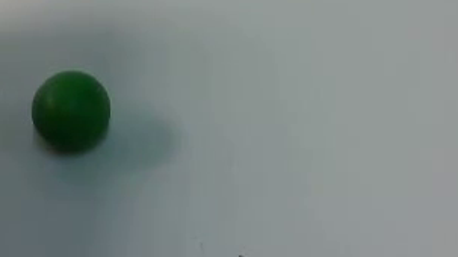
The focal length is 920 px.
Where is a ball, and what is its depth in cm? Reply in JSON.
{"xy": [70, 111], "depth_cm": 50.0}
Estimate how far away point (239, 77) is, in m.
0.549
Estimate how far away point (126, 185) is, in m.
0.507
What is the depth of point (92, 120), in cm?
50.5
